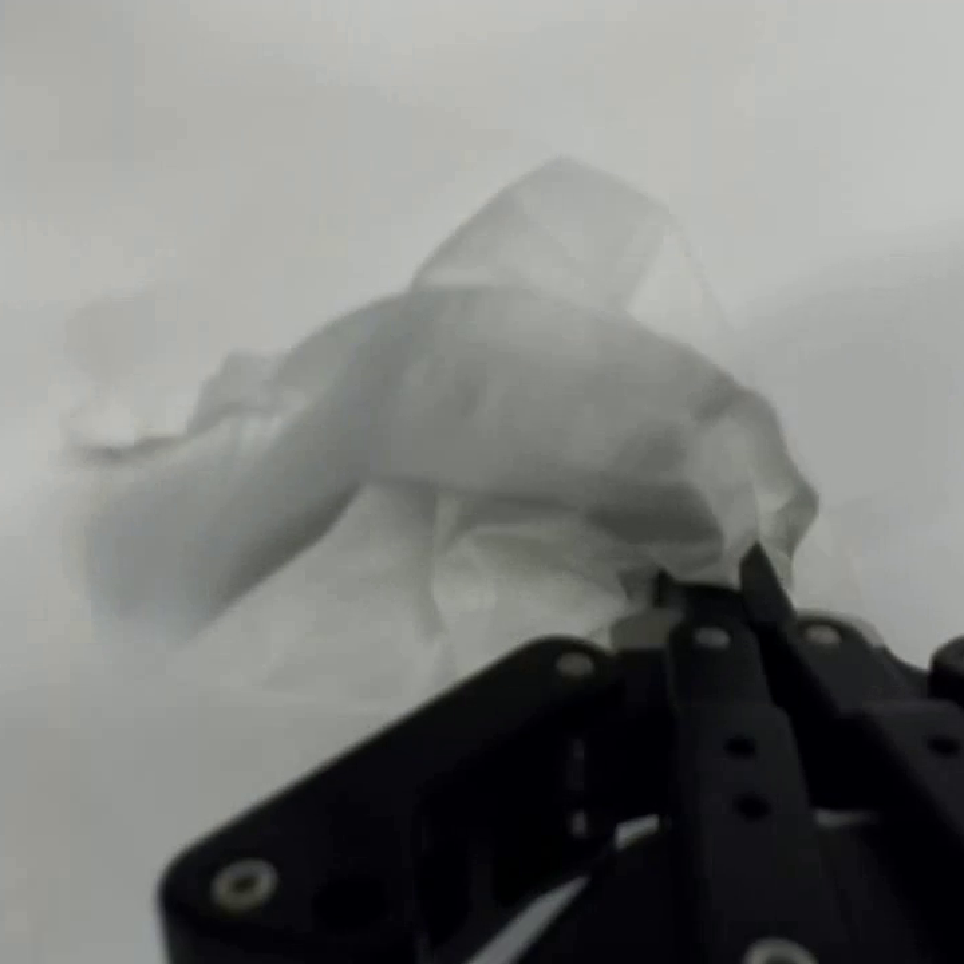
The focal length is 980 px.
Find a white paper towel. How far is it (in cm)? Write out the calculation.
Location: (415, 493)
Endpoints: (88, 556), (725, 354)
Apparent span = √((725 - 88)² + (556 - 354)²) = 668 px
Physical span ≈ 11.1 cm
Distance from the camera = focal length · physical span / apparent span = 980 · 11.1 / 668 = 16.3 cm
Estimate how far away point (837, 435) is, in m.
0.18
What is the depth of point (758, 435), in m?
0.16
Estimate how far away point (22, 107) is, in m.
0.14
